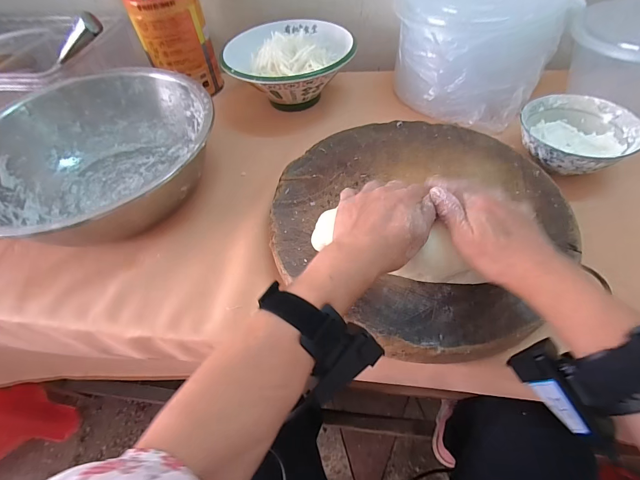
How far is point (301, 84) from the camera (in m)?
0.555
